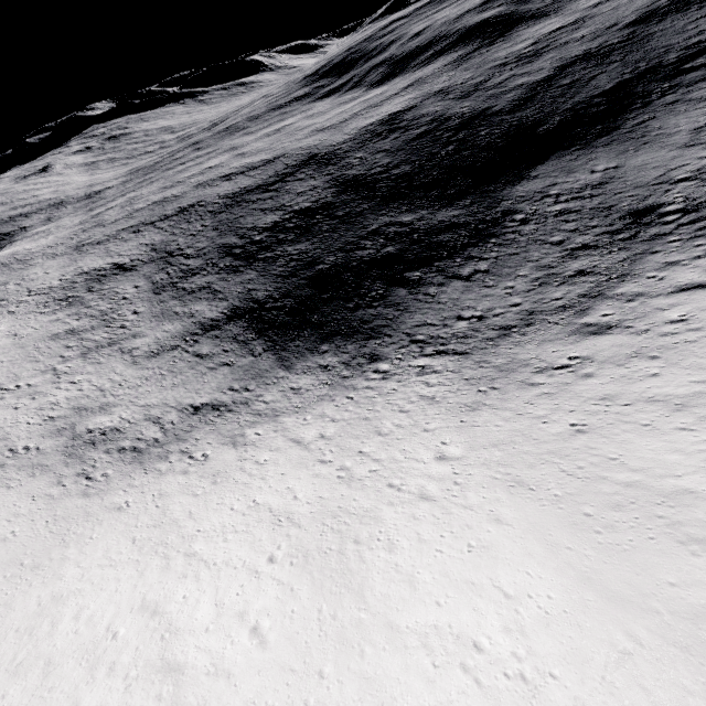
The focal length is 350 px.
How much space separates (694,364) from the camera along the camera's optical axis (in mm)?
19203

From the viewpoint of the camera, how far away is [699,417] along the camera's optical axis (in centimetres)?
1680

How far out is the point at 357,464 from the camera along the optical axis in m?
23.2

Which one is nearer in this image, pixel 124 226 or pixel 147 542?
pixel 147 542

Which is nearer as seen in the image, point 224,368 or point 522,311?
point 522,311

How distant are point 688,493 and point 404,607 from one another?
1230 cm

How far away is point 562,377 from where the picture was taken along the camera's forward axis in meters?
22.9

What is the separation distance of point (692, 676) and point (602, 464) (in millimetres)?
8553

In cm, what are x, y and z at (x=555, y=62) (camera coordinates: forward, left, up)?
(5675, -3254, 4673)

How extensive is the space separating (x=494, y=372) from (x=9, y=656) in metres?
31.3

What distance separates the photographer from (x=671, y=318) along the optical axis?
72.9 feet

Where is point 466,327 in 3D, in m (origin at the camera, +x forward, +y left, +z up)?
(31.31, -10.03, 2.30)

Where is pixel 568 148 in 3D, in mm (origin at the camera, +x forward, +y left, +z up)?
(41906, -25602, 24293)

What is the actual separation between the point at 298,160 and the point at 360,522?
76214 mm

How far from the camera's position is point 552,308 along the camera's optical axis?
28.1m

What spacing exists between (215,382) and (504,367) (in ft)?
90.5

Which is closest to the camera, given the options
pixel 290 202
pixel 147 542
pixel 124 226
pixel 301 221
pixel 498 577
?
pixel 498 577

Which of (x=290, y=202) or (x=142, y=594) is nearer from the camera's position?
(x=142, y=594)

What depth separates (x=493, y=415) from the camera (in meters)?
23.0

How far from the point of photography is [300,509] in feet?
69.1

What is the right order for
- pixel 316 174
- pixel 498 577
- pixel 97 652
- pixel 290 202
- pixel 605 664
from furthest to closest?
pixel 316 174
pixel 290 202
pixel 97 652
pixel 498 577
pixel 605 664

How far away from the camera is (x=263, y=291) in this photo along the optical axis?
46.4m

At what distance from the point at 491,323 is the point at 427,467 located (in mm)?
14942
